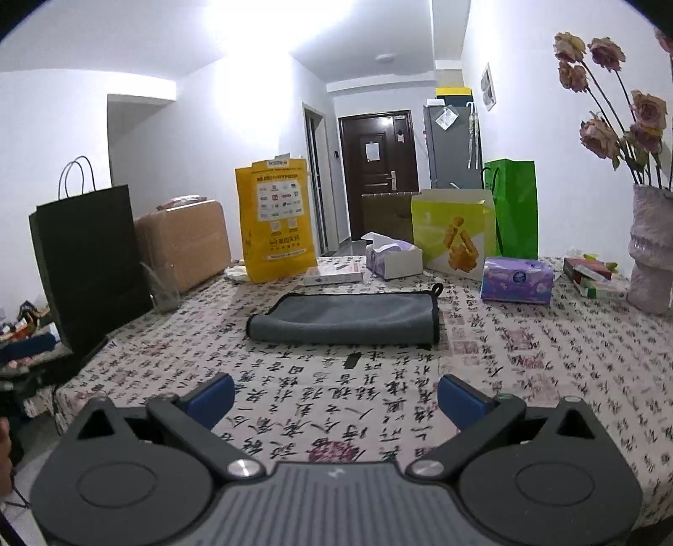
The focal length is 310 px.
estimated depth of the spot at 150,529 = 0.03 m
the spot at 205,145 z-depth = 2.91 m
larger camera distance the spot at 422,101 or the spot at 470,186 = the spot at 422,101
sensor-to-spot at 132,179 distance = 3.29 m
range to the spot at 102,374 = 0.40 m
the spot at 208,247 camera distance = 0.85 m
